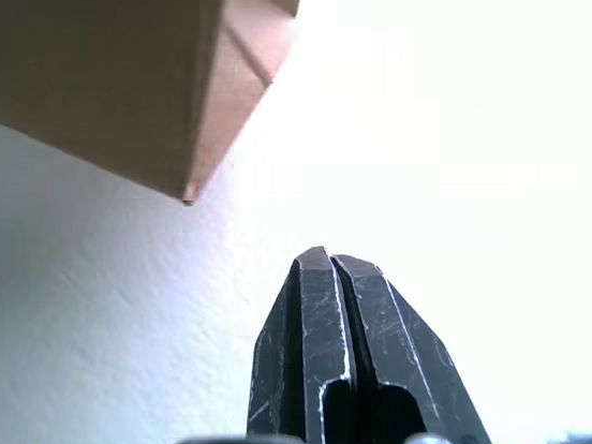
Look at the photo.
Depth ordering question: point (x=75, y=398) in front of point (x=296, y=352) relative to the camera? no
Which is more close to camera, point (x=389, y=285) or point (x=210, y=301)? point (x=389, y=285)
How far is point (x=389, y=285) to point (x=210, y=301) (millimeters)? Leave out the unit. 81
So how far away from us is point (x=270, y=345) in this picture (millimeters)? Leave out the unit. 65
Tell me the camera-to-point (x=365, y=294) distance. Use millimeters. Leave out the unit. 72
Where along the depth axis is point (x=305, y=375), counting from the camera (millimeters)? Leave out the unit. 58
